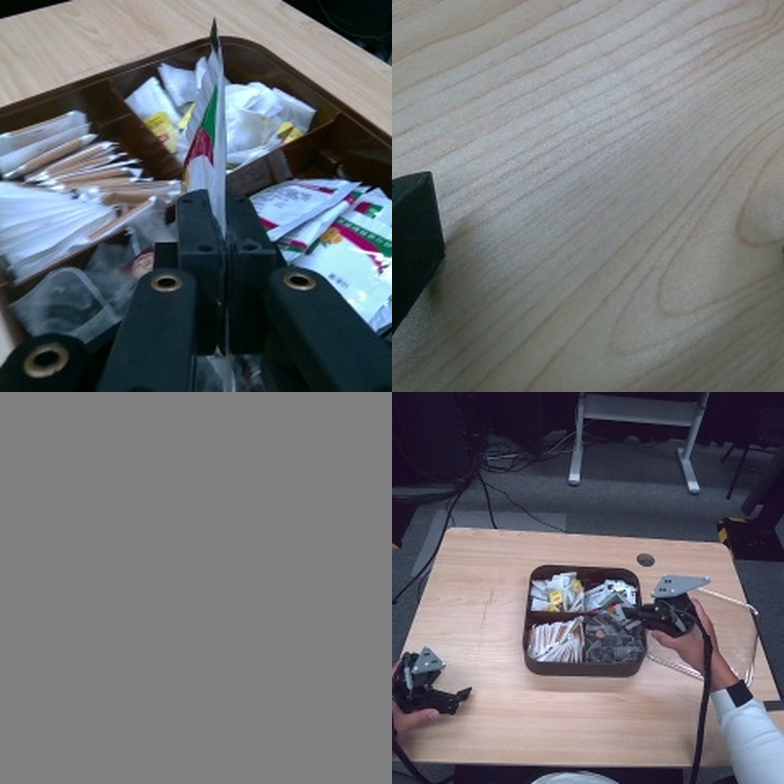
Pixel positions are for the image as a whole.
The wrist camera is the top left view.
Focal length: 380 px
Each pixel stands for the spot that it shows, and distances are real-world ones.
Input: How far off is the spot at (370,16) from the spot at (50,307)? Tell me briefly.
Output: Just about 161.7 cm.
Input: Camera-wise, the spot at (50,307) or the spot at (303,293), which is closer? Tell me briefly.
Output: The spot at (303,293) is closest.
Input: Does the spot at (189,262) fall at a range of less than 5 cm from the camera?
Output: Nope.
Input: how much further back is the spot at (52,189) compared to the spot at (31,362)
Tell me briefly.
Output: Something like 17.8 cm.
Input: Distance of the spot at (370,16) from the lens? Tell me briefly.
Output: 142.5 cm.
Input: Quick one: depth of the spot at (250,65)? Tell me briefly.
Output: Depth: 32.5 cm.
Input: Distance of the spot at (31,362) relative to the spot at (189,262)? Tell me briefly.
Output: Around 3.5 cm, point to point.
